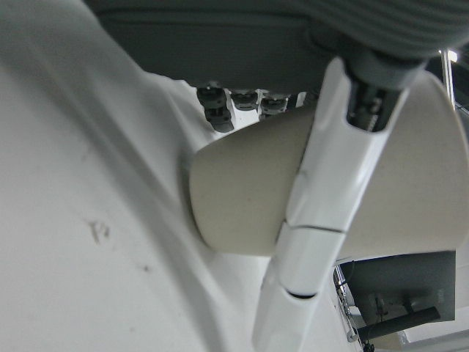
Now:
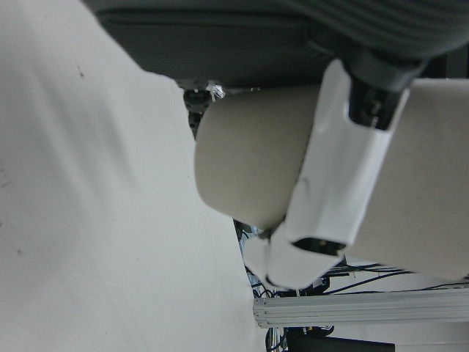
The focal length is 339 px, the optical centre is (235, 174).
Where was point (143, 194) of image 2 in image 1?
hidden
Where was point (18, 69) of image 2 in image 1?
out of view
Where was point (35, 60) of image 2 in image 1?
out of view
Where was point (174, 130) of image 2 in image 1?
hidden
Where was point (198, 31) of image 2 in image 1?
on the gripper
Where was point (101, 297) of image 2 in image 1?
[239, 293]
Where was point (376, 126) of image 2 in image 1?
on the gripper
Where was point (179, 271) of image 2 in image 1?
hidden
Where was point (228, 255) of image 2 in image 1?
hidden
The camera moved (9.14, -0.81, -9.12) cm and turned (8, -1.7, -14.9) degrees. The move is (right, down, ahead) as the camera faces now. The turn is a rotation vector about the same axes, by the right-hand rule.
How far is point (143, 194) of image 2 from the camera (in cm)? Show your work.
Same point in image 1: hidden, so can't triangulate
Depth: about 34.8 cm
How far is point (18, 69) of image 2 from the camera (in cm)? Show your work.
Same point in image 1: out of view, so can't triangulate
Depth: about 21.3 cm
